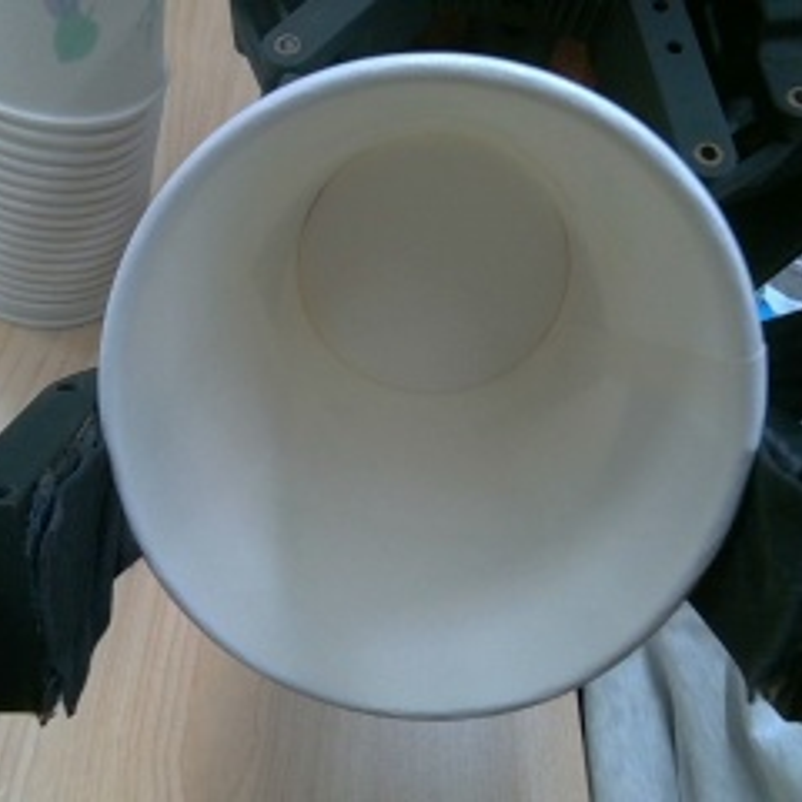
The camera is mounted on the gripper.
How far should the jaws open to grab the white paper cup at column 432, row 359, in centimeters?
The white paper cup at column 432, row 359: about 7.1 centimeters.
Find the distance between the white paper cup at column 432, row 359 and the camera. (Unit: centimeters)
About 13.9 centimeters.
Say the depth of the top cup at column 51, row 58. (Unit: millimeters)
The depth is 194 millimeters.
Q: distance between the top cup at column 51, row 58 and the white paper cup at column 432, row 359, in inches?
Just about 5.4 inches.
